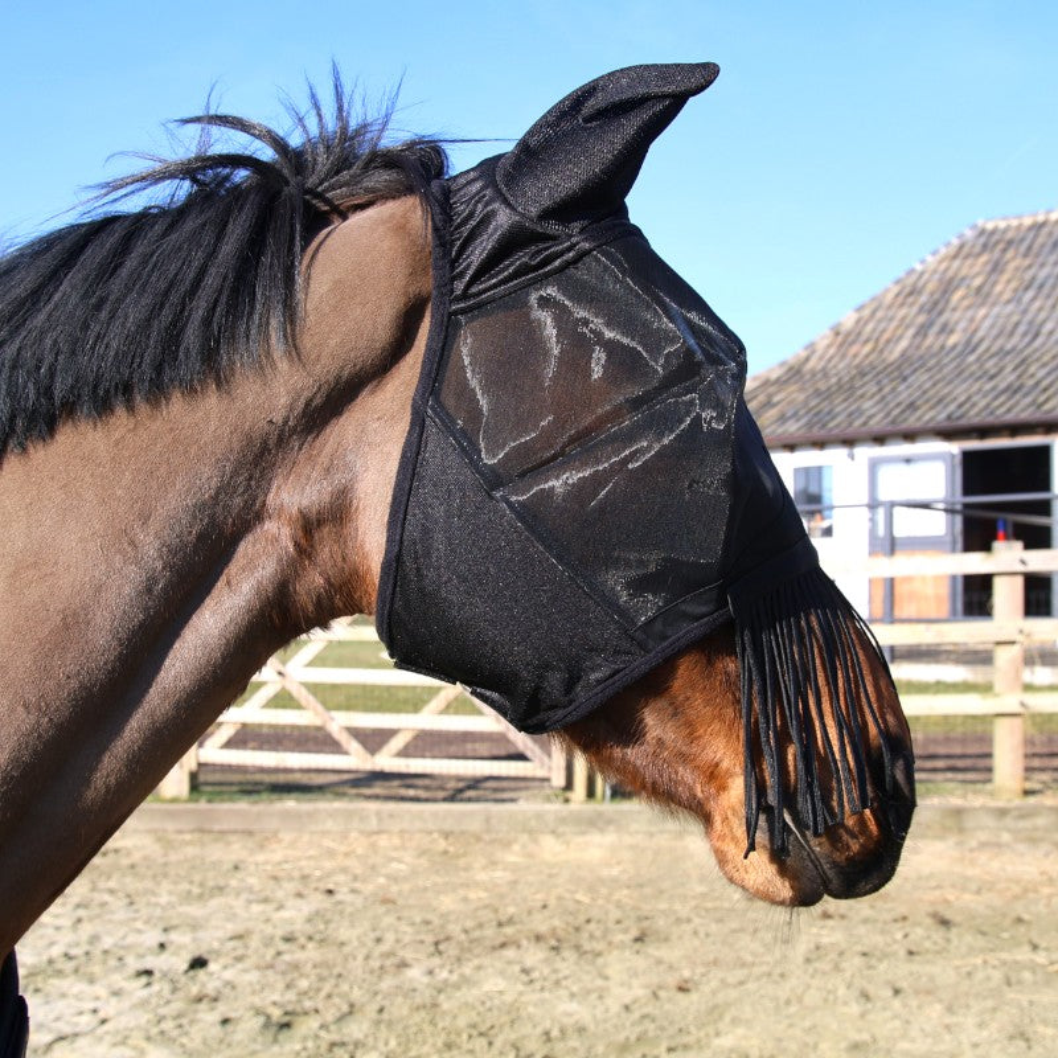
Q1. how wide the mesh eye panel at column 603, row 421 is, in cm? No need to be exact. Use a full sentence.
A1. The breadth of the mesh eye panel at column 603, row 421 is about 21 cm.

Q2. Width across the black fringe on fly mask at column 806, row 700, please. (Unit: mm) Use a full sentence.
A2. To grasp the black fringe on fly mask at column 806, row 700, the gripper must open about 114 mm.

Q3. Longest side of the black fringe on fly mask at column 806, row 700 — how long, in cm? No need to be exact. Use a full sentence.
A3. The actual length of the black fringe on fly mask at column 806, row 700 is close to 22 cm.

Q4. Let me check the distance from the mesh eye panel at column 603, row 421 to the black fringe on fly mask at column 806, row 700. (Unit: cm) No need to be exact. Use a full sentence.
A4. Measured point to point, the mesh eye panel at column 603, row 421 and the black fringe on fly mask at column 806, row 700 are 26 cm apart.

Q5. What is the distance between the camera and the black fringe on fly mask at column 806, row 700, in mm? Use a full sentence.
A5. The black fringe on fly mask at column 806, row 700 has a depth from the camera of 1337 mm.

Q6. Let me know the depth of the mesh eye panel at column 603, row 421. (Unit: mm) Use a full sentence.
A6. From the viewpoint of this photo, the mesh eye panel at column 603, row 421 is 1305 mm away.

